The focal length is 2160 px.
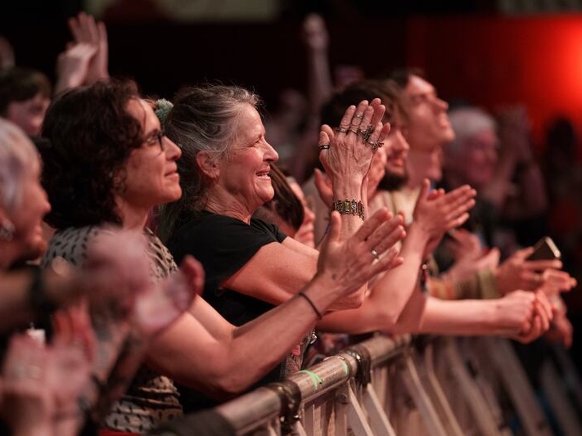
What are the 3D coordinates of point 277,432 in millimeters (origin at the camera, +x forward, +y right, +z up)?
(4546, -28, -452)

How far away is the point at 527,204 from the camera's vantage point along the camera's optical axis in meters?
12.0

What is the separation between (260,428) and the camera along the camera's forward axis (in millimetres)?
4405

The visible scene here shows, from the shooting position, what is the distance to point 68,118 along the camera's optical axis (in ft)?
15.0

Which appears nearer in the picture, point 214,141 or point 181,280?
point 181,280

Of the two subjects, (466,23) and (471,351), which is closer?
(471,351)

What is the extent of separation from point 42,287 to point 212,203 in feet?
7.17

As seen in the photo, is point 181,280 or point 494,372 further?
point 494,372

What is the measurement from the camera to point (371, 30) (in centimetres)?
1348

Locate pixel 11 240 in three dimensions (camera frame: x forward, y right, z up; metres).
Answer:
(3.51, -0.46, -0.04)

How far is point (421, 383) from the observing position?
750 centimetres

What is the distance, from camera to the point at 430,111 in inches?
311

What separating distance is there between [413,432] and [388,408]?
1.23 ft

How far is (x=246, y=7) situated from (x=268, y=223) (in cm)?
1251

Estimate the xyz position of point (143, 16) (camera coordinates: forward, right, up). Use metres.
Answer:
(15.44, -1.06, 1.44)

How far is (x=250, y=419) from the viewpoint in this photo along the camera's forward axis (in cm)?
418

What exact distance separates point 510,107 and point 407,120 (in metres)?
6.19

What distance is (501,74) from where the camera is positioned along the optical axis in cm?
1397

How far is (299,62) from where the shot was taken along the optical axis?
14132 mm

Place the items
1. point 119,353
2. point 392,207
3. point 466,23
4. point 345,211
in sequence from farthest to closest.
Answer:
point 466,23 > point 392,207 > point 345,211 > point 119,353

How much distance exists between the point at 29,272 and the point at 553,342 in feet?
22.6

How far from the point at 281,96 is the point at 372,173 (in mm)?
8100

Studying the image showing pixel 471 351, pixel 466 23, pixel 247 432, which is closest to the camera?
pixel 247 432
